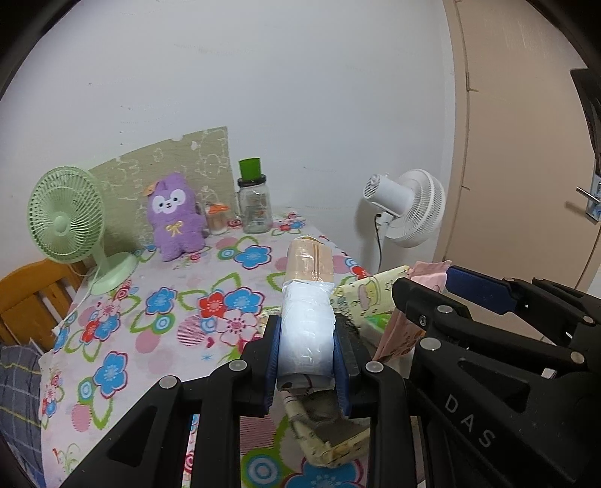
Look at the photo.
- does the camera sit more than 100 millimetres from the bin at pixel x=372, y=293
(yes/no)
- yes
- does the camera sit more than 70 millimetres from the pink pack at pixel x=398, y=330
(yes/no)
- yes
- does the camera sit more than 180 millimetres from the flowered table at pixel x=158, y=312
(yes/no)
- yes
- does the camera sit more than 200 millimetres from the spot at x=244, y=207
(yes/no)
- yes
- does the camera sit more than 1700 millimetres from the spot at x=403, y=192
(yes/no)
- no
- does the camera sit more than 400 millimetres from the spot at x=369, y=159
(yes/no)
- yes
